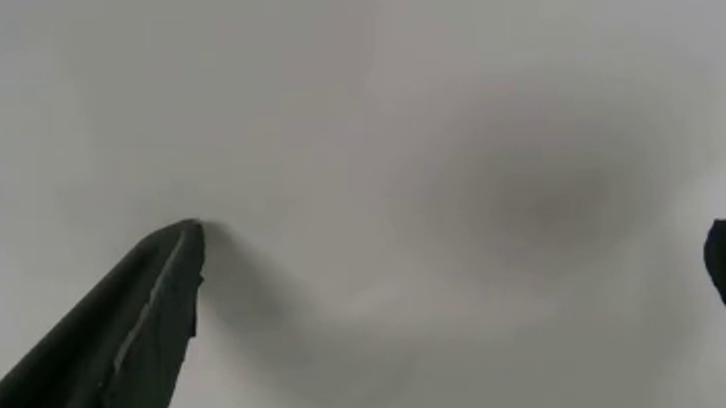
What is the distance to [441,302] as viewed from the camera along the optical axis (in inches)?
8.74

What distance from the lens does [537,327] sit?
0.792 ft

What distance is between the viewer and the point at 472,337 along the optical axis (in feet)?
0.787

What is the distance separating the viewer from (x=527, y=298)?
227 millimetres

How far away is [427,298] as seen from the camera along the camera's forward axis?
218 millimetres

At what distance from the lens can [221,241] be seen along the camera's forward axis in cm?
17.8
